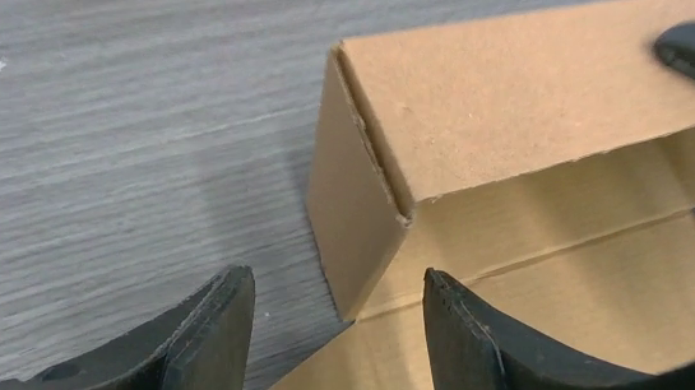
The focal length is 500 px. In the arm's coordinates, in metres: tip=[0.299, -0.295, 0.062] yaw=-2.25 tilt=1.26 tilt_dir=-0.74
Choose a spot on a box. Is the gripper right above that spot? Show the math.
Box: pixel (522, 154)
Where the gripper would land: (318, 313)
Error right in the picture ≈ 0.035 m
Error up in the picture ≈ 0.019 m
Picture right, in the arm's axes = (cos(yaw), sin(yaw)) = (cos(-2.25), sin(-2.25)) = (-0.628, -0.778)
Picture up, in the arm's axes = (-sin(yaw), cos(yaw)) = (0.778, -0.628)
Move = error right × picture right + error up × picture up = 0.035 × (-0.628, -0.778) + 0.019 × (0.778, -0.628) = (-0.007, -0.039) m
Goal = tip + move = (0.299, -0.295) + (-0.007, -0.039) = (0.292, -0.334) m
Length of the move = √((-0.007)² + (-0.039)²) = 0.040 m
Lined up (within 0.02 m)? 0.040 ≥ 0.02, so no
